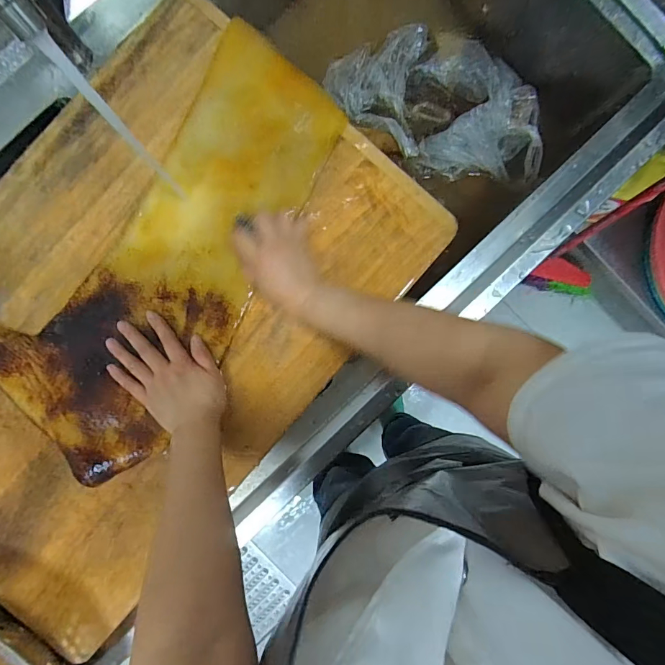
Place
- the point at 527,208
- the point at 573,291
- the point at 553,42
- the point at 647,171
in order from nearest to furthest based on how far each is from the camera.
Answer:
the point at 527,208 < the point at 553,42 < the point at 647,171 < the point at 573,291

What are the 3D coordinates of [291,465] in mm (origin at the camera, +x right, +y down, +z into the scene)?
(-53, 169, 512)

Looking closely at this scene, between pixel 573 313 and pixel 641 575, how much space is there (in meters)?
1.34

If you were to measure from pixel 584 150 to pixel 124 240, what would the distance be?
58.4cm

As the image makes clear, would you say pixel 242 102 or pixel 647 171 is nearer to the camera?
pixel 242 102

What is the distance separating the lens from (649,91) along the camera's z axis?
518 mm

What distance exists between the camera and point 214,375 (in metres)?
0.45

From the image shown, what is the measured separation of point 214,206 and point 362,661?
1.441ft

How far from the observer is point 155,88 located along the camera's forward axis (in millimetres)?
474

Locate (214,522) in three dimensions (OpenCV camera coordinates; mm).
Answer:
(-106, 170, 360)

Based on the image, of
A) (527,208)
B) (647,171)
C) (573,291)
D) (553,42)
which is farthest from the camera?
(573,291)

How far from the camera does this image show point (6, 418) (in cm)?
47.8

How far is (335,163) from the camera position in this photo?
48.0 centimetres

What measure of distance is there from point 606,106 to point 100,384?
0.77 m

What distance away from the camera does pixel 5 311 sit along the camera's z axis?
476mm

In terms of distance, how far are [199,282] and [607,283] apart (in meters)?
1.23

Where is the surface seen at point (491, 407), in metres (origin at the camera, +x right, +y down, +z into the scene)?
(0.118, 0.056, 0.300)

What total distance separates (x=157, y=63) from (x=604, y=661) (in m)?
0.62

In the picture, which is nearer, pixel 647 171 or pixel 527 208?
pixel 527 208

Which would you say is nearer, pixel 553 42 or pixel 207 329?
pixel 207 329

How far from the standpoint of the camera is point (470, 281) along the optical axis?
20.15 inches

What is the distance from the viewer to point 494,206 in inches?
28.70

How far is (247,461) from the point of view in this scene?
0.47m
